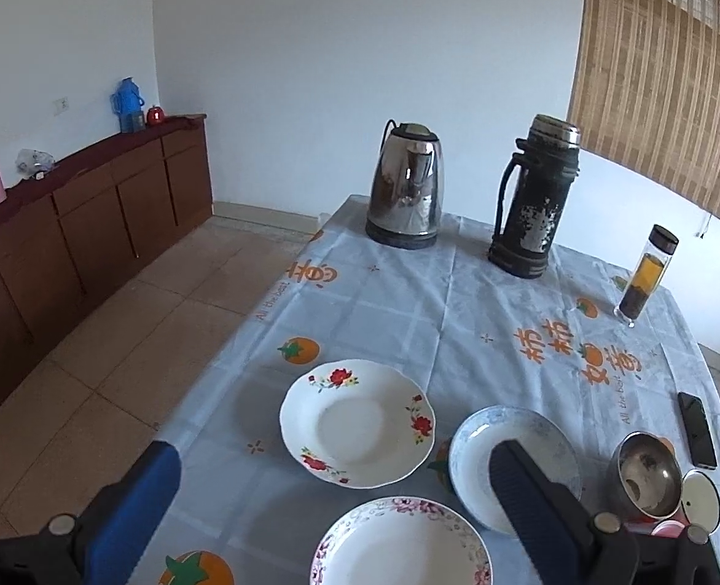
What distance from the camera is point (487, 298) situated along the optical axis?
0.665 m

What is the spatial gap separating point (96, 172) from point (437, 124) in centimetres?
178.2

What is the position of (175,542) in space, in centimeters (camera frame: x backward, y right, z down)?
(-28.3, -18.6, 25.0)

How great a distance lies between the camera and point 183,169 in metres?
2.161

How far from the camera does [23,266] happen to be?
1193 mm

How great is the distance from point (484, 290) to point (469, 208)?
1483 mm

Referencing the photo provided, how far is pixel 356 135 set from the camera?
79.34 inches

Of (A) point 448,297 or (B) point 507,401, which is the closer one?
(B) point 507,401

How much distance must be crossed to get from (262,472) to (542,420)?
1.146ft

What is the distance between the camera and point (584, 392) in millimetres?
499

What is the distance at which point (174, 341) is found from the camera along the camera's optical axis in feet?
5.289

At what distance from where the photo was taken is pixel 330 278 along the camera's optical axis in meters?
0.668

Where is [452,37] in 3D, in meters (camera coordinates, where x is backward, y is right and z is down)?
(-1.535, 0.481, -1.292)

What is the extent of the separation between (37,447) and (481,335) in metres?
1.707

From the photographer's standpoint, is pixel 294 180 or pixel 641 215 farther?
pixel 294 180

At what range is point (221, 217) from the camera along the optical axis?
2.617 m

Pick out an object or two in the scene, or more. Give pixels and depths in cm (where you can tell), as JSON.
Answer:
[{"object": "small white-lidded dish", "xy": [703, 498]}, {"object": "blue patterned plate", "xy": [478, 471], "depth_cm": 38.4}]

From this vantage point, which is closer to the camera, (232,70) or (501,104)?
(501,104)
